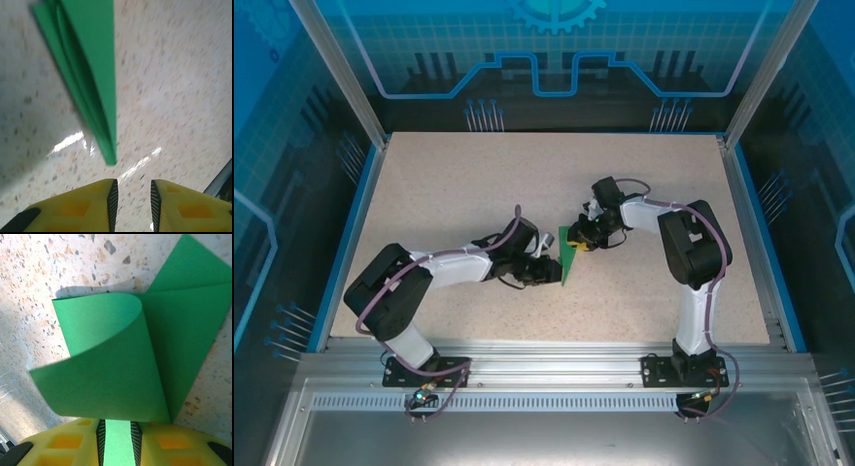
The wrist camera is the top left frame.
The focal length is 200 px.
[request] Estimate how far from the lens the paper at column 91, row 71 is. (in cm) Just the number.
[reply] 11.1
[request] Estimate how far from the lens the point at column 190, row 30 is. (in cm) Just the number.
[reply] 16.8
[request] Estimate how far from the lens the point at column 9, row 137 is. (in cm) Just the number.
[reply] 9.6
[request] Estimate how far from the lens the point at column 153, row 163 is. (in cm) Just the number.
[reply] 17.2
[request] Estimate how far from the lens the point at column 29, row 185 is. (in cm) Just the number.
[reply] 10.7
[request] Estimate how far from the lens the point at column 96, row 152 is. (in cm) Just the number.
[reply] 13.0
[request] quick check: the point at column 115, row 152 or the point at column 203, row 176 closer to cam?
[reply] point at column 115, row 152
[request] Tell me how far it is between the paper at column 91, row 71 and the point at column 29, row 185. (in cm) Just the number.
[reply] 7.0
